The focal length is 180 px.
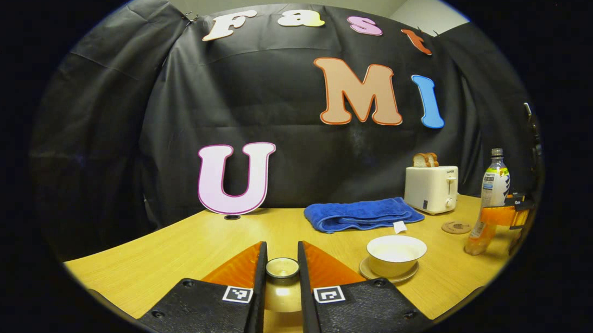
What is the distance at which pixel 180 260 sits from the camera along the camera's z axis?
8.90 inches

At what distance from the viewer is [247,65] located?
2.104 ft

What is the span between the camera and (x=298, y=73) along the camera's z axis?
2.082 ft

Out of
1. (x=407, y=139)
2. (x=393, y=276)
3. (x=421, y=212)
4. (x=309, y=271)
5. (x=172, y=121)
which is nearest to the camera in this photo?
(x=309, y=271)

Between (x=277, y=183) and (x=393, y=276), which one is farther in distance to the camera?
(x=277, y=183)

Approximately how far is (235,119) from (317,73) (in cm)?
41.4

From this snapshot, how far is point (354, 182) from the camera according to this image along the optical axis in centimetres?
70.2

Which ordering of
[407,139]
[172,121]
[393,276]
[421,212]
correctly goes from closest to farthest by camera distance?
[393,276] → [421,212] → [172,121] → [407,139]

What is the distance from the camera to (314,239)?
383 millimetres

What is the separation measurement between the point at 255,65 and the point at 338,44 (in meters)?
0.41

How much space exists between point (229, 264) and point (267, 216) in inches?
20.16

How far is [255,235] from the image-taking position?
1.323ft

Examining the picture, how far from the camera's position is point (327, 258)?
106mm

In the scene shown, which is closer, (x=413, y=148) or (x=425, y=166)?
(x=425, y=166)

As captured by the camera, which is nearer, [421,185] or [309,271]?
[309,271]

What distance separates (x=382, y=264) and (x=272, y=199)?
0.57 meters

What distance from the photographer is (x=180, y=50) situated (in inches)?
23.07

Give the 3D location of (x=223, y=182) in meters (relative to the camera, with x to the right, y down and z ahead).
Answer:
(-0.308, 0.078, 0.689)

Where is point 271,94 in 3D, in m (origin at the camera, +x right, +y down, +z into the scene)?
(-0.100, -0.337, 0.658)

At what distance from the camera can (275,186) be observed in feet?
2.30

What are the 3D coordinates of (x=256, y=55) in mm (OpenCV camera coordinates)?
(-176, -579, 633)

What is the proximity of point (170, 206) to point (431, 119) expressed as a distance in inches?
51.42

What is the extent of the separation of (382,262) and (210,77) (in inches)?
37.03
